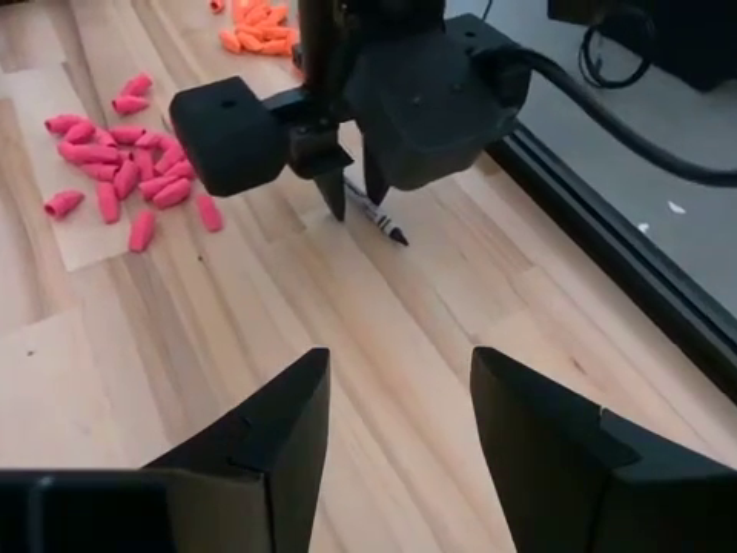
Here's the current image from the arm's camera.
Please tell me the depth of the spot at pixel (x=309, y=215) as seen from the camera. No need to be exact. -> about 322 mm
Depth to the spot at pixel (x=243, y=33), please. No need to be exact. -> about 421 mm
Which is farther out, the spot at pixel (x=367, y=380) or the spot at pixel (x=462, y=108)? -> the spot at pixel (x=367, y=380)
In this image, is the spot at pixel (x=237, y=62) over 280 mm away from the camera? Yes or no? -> yes
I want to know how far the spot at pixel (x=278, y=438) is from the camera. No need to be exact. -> about 65 mm
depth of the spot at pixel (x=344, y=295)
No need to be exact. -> about 290 mm
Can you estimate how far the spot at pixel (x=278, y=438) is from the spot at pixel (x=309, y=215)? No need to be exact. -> about 265 mm
